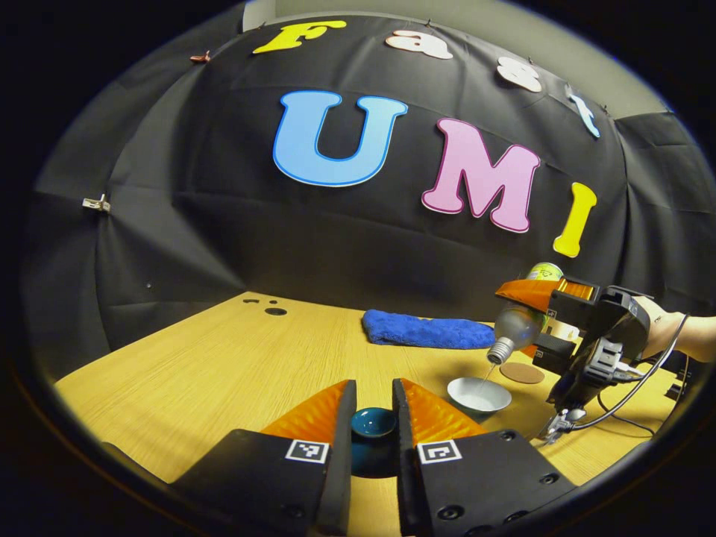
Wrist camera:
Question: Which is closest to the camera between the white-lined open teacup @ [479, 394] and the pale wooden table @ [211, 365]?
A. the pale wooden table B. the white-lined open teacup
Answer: B

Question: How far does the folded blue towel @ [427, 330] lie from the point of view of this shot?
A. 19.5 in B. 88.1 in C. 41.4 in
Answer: A

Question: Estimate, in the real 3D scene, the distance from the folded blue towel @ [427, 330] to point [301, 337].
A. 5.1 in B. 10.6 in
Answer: B

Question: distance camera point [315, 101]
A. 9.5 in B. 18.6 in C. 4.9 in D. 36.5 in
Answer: B

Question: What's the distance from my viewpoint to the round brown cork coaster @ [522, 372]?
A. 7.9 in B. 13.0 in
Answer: B

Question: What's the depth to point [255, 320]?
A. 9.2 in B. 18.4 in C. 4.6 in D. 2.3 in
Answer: B

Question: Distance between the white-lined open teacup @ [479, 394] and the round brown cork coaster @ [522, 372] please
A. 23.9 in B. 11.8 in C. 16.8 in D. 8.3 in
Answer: D

